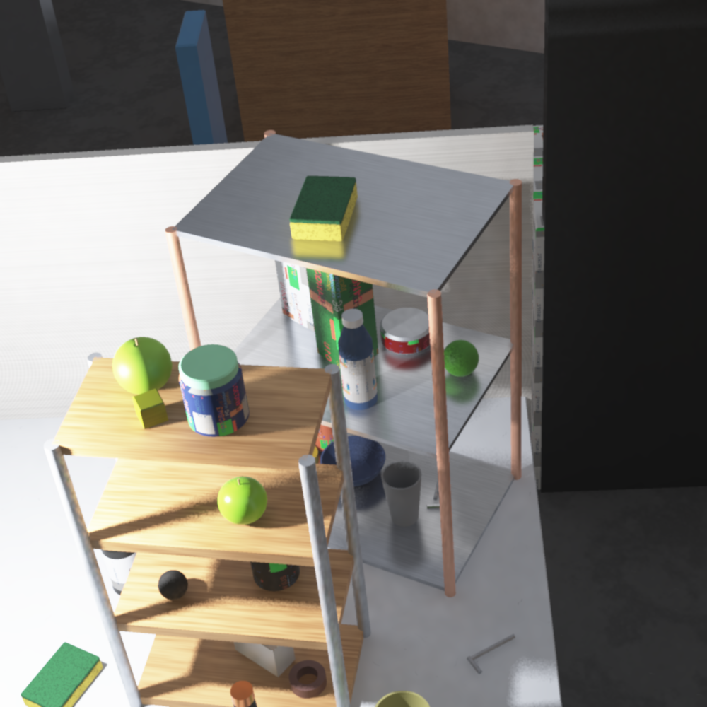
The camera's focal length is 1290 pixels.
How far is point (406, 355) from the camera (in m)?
2.041
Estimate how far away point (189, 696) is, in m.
1.928
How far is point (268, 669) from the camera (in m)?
1.947
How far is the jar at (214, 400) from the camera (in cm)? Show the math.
Actual size ≈ 11.2 cm
Endpoints: (205, 345), (221, 436)
Size in the image = √((221 - 205)² + (436 - 345)²) = 92 px
Distance = focal length × actual size / size in the image = 1290 × 11.2 / 92 = 157.0 cm
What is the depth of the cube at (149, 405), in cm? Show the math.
Actual size ≈ 4.1 cm
Endpoints: (145, 393), (156, 424)
Size in the image = √((156 - 145)² + (424 - 393)²) = 33 px
Distance = focal length × actual size / size in the image = 1290 × 4.1 / 33 = 160.3 cm
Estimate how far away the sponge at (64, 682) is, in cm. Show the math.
Actual size ≈ 7.7 cm
Endpoints: (43, 665), (80, 695)
Size in the image = √((80 - 43)² + (695 - 665)²) = 48 px
Distance = focal length × actual size / size in the image = 1290 × 7.7 / 48 = 206.9 cm
